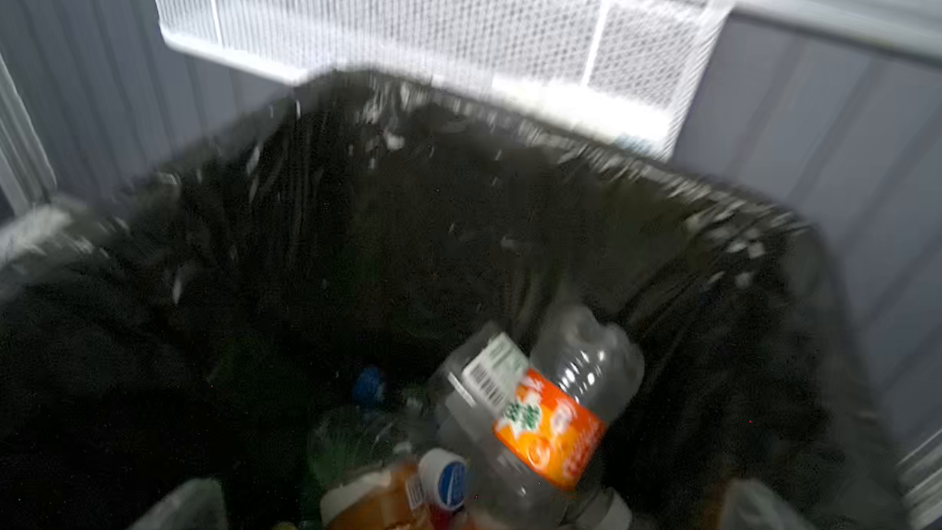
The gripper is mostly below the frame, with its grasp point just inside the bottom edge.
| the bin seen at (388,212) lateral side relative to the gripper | Left |
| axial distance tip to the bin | 27 cm |
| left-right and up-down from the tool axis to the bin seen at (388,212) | 6 cm to the left / 8 cm down |
